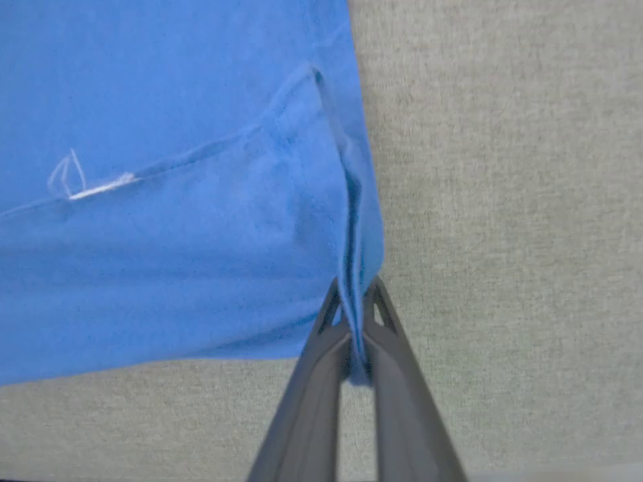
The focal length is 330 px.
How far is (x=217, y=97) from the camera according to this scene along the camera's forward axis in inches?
5.42

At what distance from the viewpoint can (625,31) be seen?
0.385ft

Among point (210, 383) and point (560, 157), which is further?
point (210, 383)

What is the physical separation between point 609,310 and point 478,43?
0.395ft

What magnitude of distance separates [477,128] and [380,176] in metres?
0.043

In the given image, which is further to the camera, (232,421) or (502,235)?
(232,421)

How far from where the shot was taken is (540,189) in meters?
0.121

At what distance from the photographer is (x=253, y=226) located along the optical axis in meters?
0.132

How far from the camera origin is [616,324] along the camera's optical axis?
0.396 ft

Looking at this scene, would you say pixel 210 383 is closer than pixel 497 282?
No

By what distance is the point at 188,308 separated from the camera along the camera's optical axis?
14.2 centimetres

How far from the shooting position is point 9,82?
0.146m

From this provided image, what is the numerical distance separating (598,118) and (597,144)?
0.011m

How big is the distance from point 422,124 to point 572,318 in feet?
0.326

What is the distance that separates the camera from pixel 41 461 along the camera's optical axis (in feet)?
0.520

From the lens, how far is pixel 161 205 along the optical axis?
0.140 meters

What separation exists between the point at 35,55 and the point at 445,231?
0.607 ft

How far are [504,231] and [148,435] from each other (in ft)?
0.573

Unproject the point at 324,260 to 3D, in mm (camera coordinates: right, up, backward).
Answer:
(1, -8, -130)

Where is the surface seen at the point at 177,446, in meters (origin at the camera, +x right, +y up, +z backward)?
(-0.062, -0.090, -0.149)

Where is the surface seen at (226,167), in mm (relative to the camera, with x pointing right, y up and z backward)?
(-38, 30, -138)
